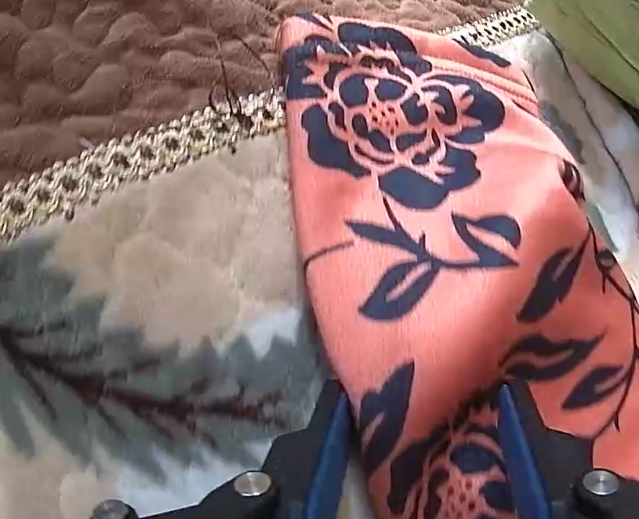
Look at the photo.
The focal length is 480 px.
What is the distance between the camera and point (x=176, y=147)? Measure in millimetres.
125 millimetres, roughly.

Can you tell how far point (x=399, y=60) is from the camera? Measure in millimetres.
Estimated at 153 millimetres.

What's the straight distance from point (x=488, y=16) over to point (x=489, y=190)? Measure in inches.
That's roughly 4.8 inches.

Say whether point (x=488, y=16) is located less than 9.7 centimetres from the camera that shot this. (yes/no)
no

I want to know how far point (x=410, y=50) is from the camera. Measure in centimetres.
Roughly 15.7 centimetres.

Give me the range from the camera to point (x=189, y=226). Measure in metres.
The depth is 0.121 metres.

